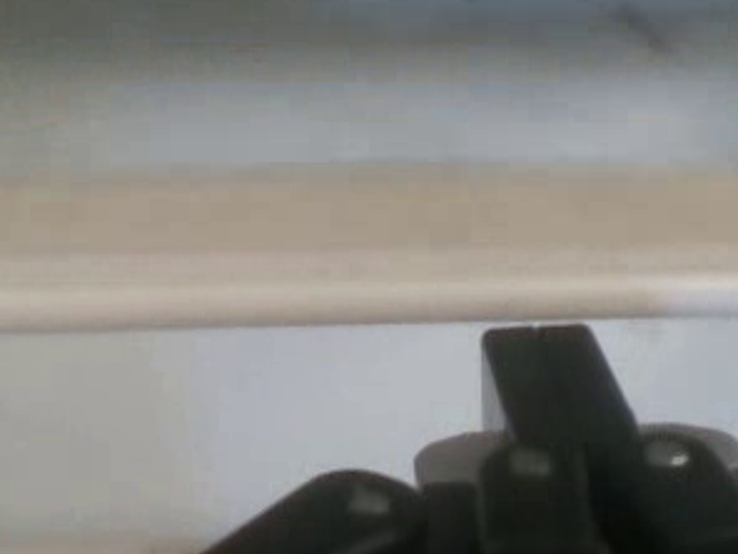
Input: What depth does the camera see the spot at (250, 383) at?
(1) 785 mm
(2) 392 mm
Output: 2
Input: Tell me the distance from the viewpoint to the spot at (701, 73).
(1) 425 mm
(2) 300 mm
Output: 1
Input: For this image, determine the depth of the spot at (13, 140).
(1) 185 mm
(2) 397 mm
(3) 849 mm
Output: 2
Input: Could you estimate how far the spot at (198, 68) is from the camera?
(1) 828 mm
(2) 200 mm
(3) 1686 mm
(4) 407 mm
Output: 4
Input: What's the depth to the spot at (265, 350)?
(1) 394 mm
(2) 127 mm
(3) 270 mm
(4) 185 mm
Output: 1
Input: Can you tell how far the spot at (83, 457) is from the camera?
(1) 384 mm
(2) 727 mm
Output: 1
